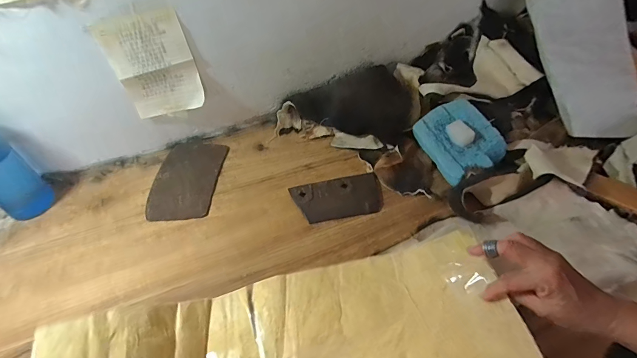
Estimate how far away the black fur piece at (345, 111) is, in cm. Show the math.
Opposite edges: (281, 103), (421, 112)
True size ≈ 32.0 cm
Apparent size = sqrt((421 - 281)^2 + (112 - 103)^2) = 140 px
Focal length ≈ 340 px
Distance = focal length * true size / apparent size = 340 * 32.0 / 140 = 77.7 cm
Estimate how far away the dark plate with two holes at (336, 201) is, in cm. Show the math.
Opposite edges: (295, 204), (381, 189)
True size ≈ 17.0 cm
Apparent size = sqrt((381 - 295)^2 + (204 - 189)^2) = 87 px
Distance = focal length * true size / apparent size = 340 * 17.0 / 87 = 66.4 cm
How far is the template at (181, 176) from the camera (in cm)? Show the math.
Opposite edges: (199, 141), (172, 220)
True size ≈ 17.7 cm
Apparent size = sqrt((199 - 172)^2 + (220 - 141)^2) = 83 px
Distance = focal length * true size / apparent size = 340 * 17.7 / 83 = 72.5 cm
